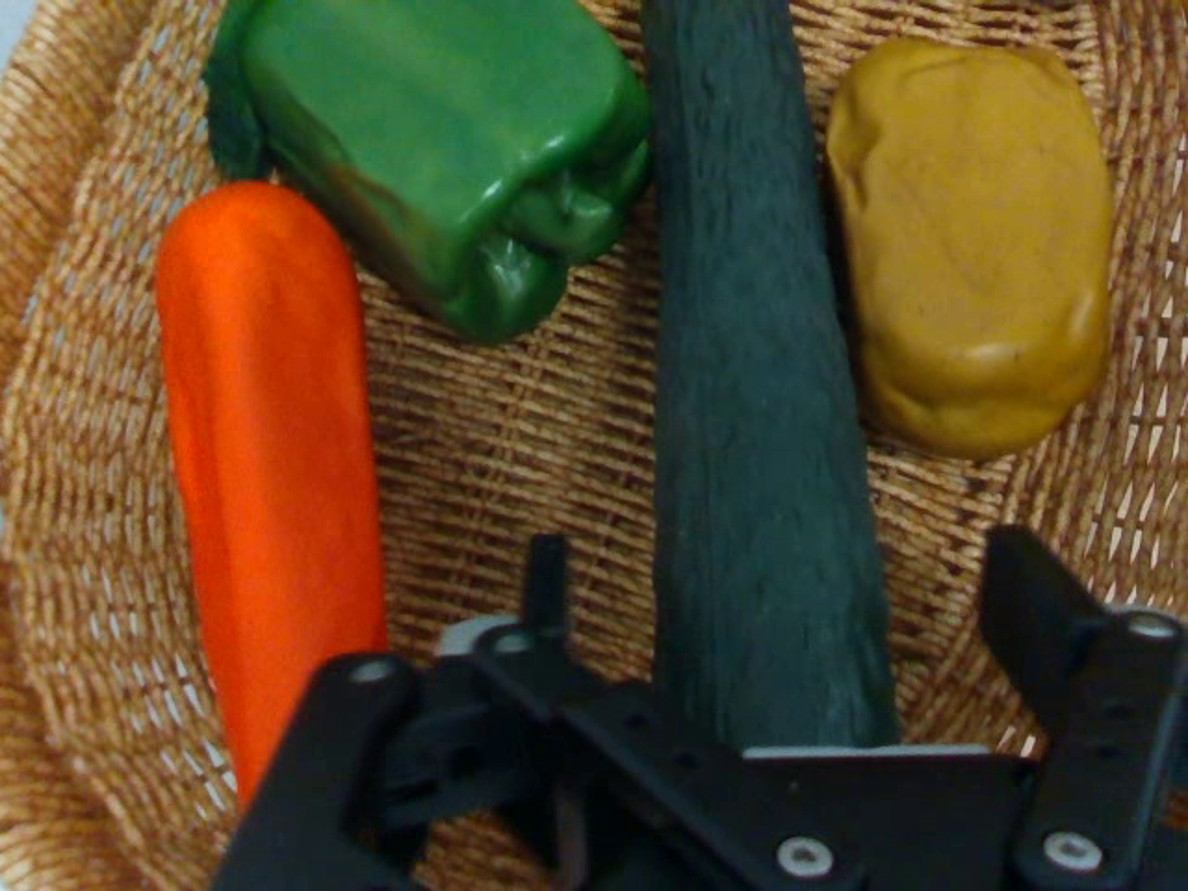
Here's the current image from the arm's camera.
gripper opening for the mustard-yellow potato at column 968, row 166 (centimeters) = 5
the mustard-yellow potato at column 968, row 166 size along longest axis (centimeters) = 8
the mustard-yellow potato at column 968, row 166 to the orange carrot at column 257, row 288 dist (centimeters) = 14
